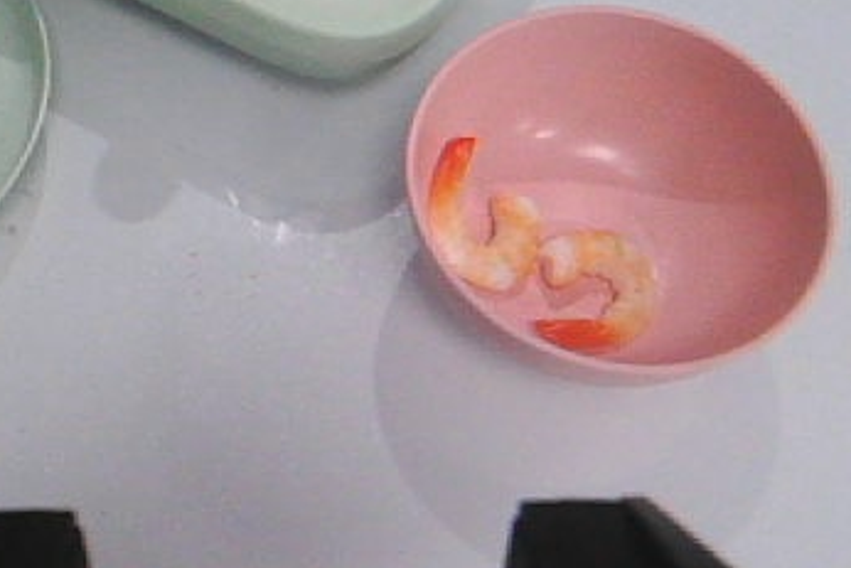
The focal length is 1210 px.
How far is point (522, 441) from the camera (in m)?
0.406
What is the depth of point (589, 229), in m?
0.423
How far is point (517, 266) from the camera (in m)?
0.412
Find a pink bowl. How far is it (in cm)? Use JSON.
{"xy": [616, 116], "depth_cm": 42.8}
